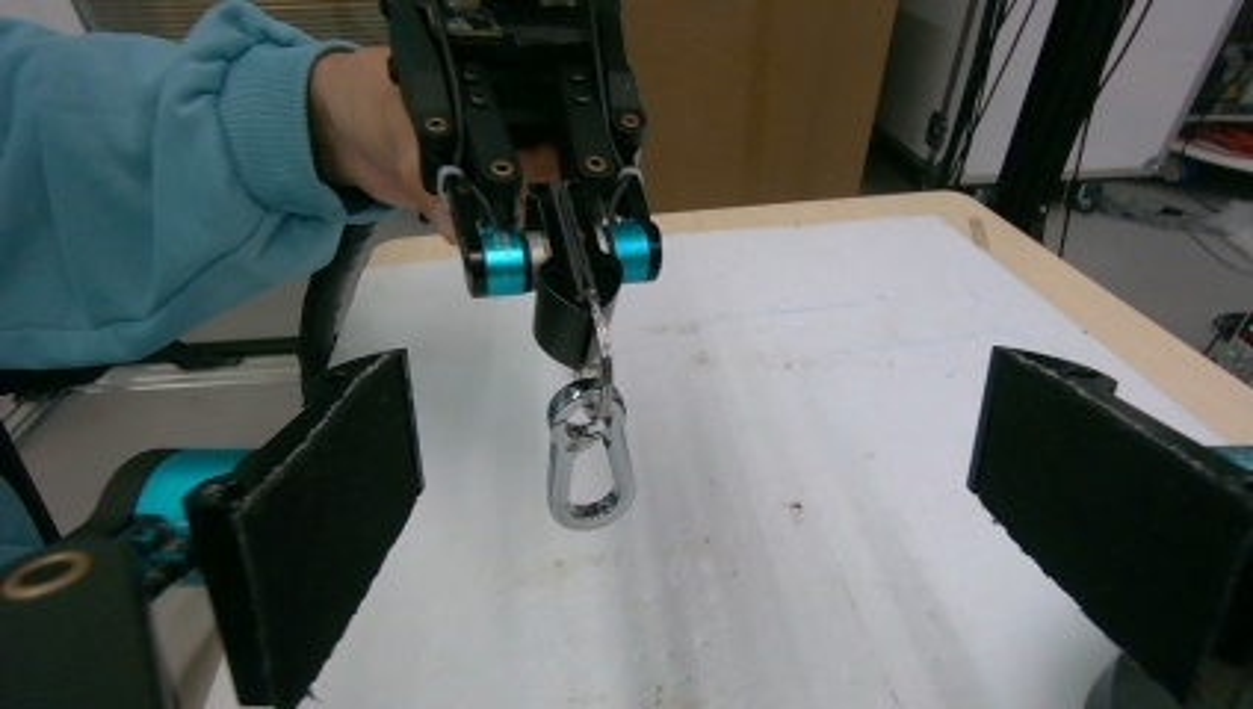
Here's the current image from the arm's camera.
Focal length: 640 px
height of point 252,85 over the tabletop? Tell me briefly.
Its height is 19.1 cm.

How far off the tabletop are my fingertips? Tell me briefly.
The drop is 18.1 cm.

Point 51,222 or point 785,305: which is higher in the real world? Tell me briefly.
Point 51,222 is higher.

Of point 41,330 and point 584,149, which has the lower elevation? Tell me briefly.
Point 41,330 is lower.

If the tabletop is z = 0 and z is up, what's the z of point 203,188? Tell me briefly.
Its height is 15.1 cm.

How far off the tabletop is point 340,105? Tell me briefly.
Its height is 18.9 cm.

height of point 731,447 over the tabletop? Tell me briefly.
It's 0.0 cm up.

